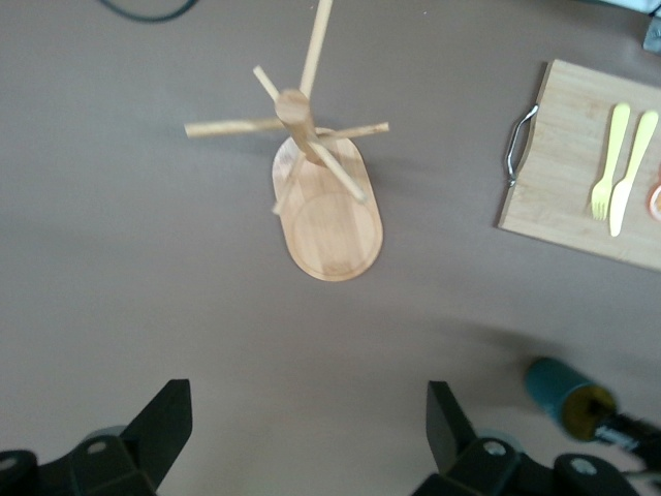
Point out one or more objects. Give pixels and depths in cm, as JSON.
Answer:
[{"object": "rack", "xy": [325, 206], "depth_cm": 56.9}, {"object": "cutting board", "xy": [578, 154], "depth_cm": 55.7}]

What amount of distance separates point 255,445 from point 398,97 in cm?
56.8

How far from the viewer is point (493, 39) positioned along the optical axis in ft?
1.81

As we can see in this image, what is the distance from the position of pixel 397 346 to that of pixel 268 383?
0.21 meters

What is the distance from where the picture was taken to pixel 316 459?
2.067 ft

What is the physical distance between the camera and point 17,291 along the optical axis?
0.59 m

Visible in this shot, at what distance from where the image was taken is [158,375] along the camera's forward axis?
2.001 ft

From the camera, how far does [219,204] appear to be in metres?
0.58

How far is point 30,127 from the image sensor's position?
56.1cm

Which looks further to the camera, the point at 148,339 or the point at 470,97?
the point at 148,339

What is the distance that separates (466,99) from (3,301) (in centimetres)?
73.9

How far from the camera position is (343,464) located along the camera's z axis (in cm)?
63.2

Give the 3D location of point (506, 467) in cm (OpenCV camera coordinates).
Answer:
(4.2, 5.2, 9.7)

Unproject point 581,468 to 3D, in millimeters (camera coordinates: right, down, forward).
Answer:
(59, 51, 94)

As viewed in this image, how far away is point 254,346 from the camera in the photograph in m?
0.60

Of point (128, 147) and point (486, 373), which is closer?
point (128, 147)

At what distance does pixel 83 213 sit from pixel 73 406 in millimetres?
301
